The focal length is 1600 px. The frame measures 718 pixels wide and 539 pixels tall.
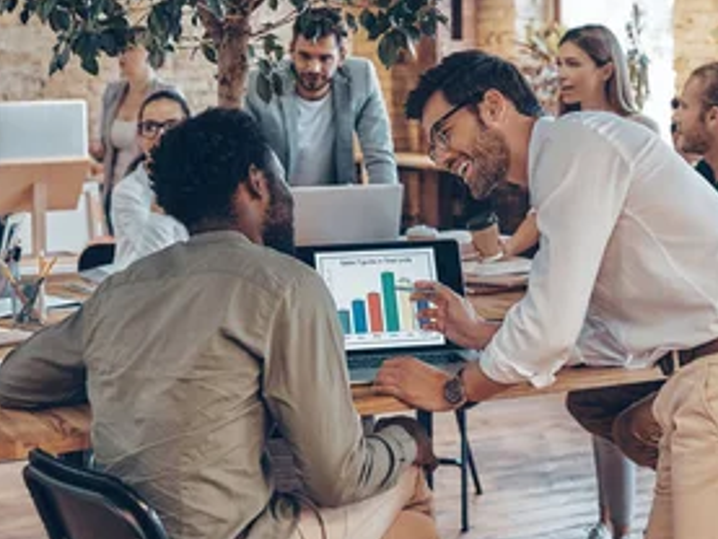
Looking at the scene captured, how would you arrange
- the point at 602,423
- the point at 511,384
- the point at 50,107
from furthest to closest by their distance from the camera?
the point at 50,107 → the point at 602,423 → the point at 511,384

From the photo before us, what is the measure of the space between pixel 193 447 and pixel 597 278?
0.90 m

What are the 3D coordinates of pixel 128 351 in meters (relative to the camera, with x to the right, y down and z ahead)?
(-0.38, 0.13, 2.65)

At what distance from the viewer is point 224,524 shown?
2637 mm

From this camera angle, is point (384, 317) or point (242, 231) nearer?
point (242, 231)

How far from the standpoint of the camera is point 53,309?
13.4 feet

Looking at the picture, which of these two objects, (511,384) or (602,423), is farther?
(602,423)

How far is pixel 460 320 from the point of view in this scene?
10.7ft

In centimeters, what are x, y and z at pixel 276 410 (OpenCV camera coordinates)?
(-14, 23, 266)

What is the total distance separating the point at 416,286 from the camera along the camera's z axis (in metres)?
3.44

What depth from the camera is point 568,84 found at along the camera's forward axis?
5.15 m

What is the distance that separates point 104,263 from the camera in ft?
16.4

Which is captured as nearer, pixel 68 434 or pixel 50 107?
pixel 68 434

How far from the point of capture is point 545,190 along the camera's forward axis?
290 cm

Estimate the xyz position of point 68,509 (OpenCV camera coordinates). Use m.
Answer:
(-0.46, 0.38, 2.56)

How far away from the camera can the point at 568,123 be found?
294 centimetres

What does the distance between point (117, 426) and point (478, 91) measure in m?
0.94

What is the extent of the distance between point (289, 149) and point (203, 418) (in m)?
2.54

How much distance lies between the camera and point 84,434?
9.42 ft

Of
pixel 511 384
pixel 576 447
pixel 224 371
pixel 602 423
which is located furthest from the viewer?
pixel 576 447

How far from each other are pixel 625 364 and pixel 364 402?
0.53 meters

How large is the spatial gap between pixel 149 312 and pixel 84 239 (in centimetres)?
761

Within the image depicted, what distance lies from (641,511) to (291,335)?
286cm
